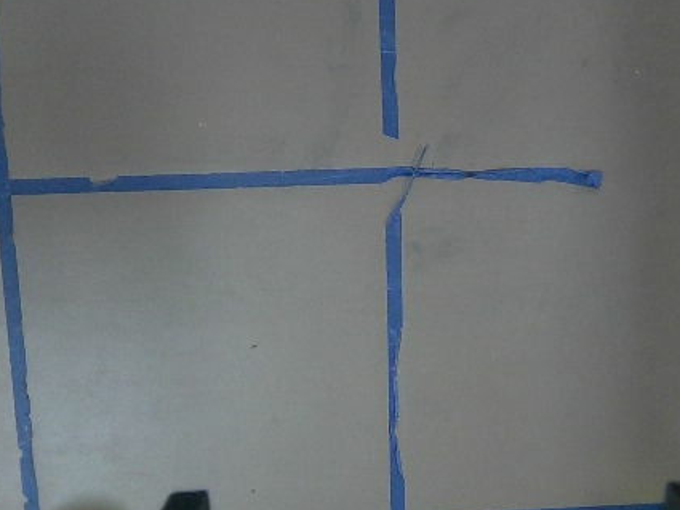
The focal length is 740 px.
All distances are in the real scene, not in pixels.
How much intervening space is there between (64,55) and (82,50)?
0.011 meters

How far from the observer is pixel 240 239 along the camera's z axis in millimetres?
477

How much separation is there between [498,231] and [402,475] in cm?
17.8

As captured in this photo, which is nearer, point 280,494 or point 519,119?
point 519,119

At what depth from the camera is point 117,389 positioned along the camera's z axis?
49.3 centimetres

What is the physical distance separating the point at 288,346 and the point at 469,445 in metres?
0.139

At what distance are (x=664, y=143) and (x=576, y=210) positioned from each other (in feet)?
0.232

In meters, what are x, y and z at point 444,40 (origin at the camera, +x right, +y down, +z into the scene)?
(0.065, -0.133, 0.456)

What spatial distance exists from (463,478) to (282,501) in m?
0.123

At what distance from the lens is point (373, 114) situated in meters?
0.463

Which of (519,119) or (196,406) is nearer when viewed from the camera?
(519,119)

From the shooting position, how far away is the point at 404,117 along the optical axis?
1.522ft

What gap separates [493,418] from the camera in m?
0.498

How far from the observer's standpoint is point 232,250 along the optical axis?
0.478 m

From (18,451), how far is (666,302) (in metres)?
0.438

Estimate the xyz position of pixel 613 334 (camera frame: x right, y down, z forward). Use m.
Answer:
(0.182, 0.053, 0.488)

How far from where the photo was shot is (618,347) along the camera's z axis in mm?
490

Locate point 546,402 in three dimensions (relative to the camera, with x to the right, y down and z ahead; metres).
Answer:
(0.139, 0.099, 0.496)

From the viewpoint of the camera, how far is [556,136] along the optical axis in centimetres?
46.6

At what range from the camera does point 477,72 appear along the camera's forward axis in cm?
45.9
